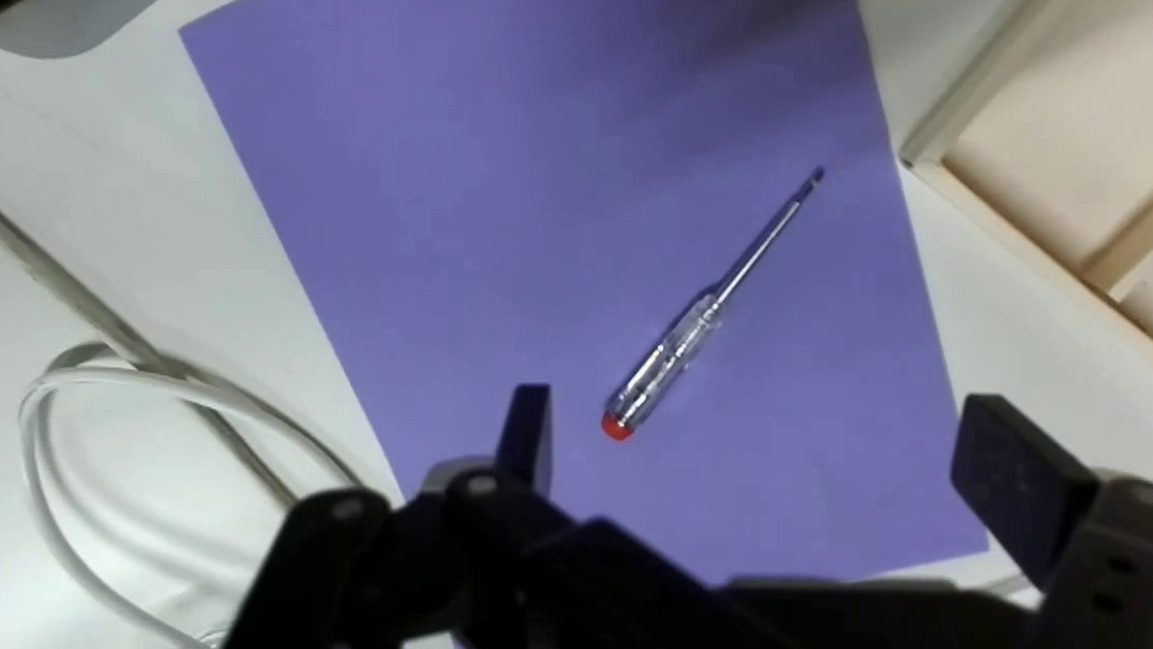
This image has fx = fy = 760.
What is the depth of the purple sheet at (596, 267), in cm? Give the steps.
Real span: about 25.9 cm
Endpoints: (327, 334), (901, 193)
Span in the image = sqrt((901 - 327)^2 + (334 - 193)^2) = 591 px
Depth = focal length * real span / span in the image = 760 * 25.9 / 591 = 33.3 cm
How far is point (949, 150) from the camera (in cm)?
28.8
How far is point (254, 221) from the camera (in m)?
0.338
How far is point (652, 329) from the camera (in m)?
0.331
